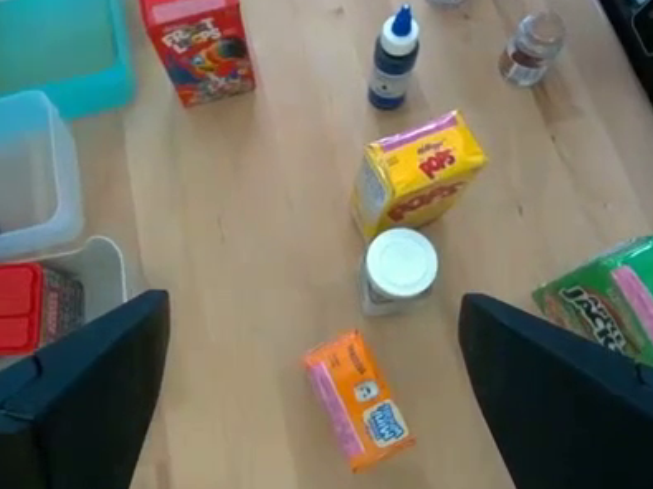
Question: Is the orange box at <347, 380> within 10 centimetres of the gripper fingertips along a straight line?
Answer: no

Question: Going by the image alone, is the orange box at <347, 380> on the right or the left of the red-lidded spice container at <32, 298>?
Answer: right

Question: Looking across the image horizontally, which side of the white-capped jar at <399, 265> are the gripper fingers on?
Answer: left

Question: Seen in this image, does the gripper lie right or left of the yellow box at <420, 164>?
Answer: left

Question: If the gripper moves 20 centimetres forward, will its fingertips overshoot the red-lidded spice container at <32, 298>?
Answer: no

